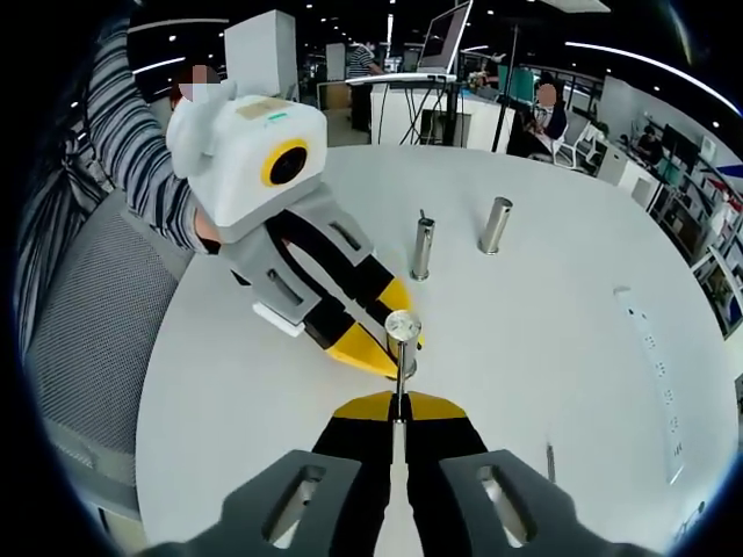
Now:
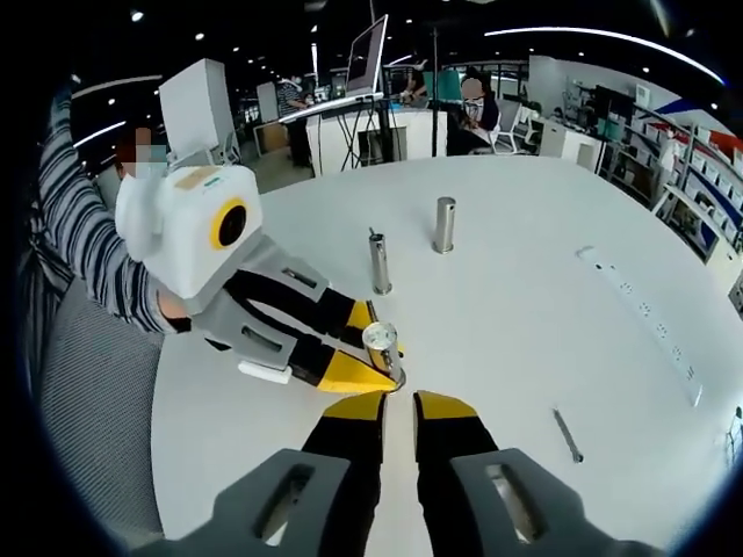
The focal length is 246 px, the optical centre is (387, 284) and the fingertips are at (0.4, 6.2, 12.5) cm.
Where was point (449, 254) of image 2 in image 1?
[493, 256]
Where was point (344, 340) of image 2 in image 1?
[369, 312]
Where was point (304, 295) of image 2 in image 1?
[345, 255]
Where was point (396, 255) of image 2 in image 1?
[440, 244]
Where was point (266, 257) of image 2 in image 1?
[318, 204]
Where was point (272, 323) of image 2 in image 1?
[301, 274]
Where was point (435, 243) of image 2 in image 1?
[482, 241]
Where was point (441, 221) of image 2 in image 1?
[493, 221]
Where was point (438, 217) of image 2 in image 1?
[491, 216]
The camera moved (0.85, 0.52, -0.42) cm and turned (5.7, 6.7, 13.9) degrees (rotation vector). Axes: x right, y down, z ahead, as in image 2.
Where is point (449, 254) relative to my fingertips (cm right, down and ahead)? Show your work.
Same point in image 1: (493, 256)
Lens distortion: small
Without the rotation = (493, 256) rotated by (-5.7, -6.7, -13.9) degrees = (453, 261)
Disparity in y = 261 − 254 = 7 px, too small to triangulate
Depth ≈ 28.0 cm
Right of the camera ≈ 7.3 cm
Down from the camera ≈ -3.5 cm
From the fingertips = (right, down, depth) − fingertips = (7.3, -3.5, 28.0) − (0.4, 6.2, 12.5) = (6.9, -9.7, 15.5) cm
Between the fingers? no
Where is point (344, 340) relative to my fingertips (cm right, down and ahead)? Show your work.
Same point in image 1: (369, 312)
Lens distortion: too large to triangulate
Depth ≈ 16.2 cm
Right of the camera = (x − centre x) × depth ÷ focal length = (344 − 387) × 16.2 ÷ 246 = -2.8 cm
Down from the camera = (y − centre y) × depth ÷ focal length = (340 − 284) × 16.2 ÷ 246 = 3.7 cm
From the fingertips = (right, down, depth) − fingertips = (-2.8, 3.7, 16.2) − (0.4, 6.2, 12.5) = (-3.2, -2.5, 3.7) cm
Between the fingers? no
